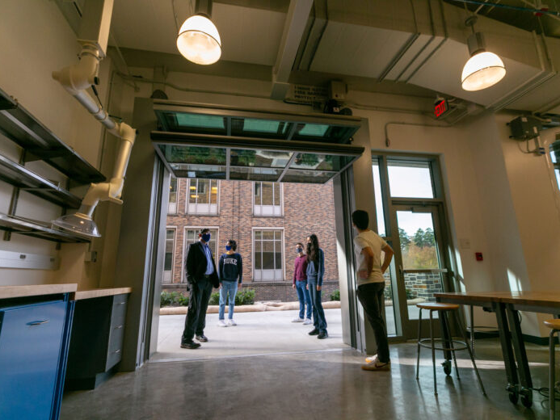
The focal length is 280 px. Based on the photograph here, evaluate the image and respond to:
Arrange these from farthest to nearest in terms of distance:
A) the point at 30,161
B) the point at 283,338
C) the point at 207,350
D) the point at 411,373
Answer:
the point at 283,338 → the point at 207,350 → the point at 411,373 → the point at 30,161

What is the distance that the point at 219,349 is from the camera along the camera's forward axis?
368cm

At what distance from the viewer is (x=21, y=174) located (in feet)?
6.34

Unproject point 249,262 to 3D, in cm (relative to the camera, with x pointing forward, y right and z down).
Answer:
(1211, -132, 224)

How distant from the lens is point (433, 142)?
4.75 meters

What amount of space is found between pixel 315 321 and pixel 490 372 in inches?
89.7

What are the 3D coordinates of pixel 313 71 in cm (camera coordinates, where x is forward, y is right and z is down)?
(415, 49, -205)

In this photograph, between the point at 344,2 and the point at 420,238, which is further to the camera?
the point at 420,238

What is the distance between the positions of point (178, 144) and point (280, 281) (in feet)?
32.1

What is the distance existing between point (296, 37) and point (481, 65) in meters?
1.82

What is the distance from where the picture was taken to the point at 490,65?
2569mm

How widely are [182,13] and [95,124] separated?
160 centimetres

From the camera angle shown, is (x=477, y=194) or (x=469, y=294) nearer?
(x=469, y=294)

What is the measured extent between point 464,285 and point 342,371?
2.69 meters

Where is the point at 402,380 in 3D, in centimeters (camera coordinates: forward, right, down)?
(252, 110, 153)

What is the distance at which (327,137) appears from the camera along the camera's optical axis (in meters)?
3.69

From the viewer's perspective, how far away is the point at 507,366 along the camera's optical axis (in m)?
2.15

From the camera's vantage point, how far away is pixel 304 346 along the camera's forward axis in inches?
149

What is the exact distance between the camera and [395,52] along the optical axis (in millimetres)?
3509

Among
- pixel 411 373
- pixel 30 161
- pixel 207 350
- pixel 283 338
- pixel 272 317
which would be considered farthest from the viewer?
pixel 272 317

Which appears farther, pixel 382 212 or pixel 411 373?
pixel 382 212

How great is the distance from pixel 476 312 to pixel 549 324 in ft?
9.61

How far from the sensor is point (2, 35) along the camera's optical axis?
82.2 inches
